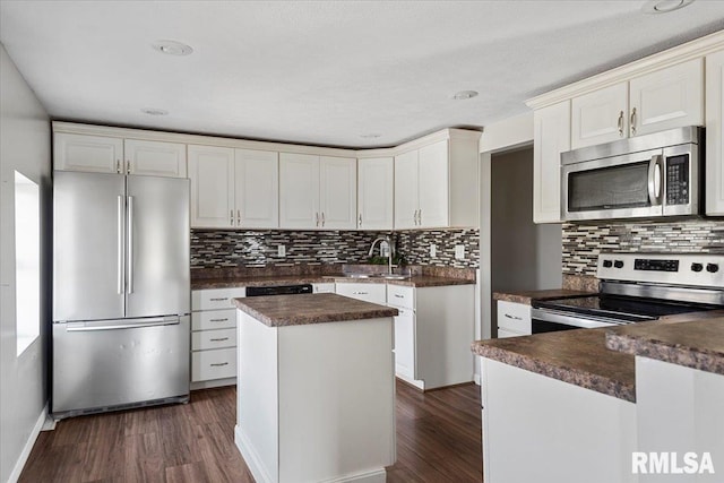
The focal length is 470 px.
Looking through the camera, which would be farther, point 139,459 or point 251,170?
point 251,170

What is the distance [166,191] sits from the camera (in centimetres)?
357

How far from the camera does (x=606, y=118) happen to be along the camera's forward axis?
2.71 meters

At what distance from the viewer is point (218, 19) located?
2.08m

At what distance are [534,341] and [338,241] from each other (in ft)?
12.5

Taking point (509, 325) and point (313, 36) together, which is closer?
point (313, 36)

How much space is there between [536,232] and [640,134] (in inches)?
97.4

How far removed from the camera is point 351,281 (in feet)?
14.3

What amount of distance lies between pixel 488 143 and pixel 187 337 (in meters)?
2.93

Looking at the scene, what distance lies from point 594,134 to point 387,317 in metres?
1.65

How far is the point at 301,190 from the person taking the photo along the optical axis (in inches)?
183

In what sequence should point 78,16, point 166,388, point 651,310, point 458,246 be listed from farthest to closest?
point 458,246 > point 166,388 > point 651,310 > point 78,16

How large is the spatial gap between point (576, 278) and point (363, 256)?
2.45 meters

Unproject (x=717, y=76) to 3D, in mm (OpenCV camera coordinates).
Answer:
(1656, -769, 2205)

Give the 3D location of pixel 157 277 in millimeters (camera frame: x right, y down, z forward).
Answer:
(-1524, 270, 3537)

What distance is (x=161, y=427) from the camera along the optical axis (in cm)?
318

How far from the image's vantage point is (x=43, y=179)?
11.0 ft

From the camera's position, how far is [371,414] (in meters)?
2.35

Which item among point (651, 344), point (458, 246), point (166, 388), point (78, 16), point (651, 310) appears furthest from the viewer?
point (458, 246)

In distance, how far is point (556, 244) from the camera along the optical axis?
4789 millimetres

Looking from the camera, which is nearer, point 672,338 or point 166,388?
point 672,338

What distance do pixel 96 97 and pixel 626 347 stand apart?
3.45 metres

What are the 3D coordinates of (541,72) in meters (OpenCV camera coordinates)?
(1.05, -0.98, 2.76)
